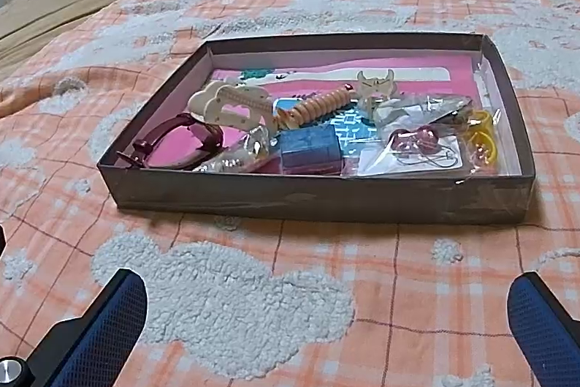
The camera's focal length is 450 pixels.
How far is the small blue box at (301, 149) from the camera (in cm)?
31.9
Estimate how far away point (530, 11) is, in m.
0.576
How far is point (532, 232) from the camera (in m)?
0.259
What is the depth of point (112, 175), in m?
0.301
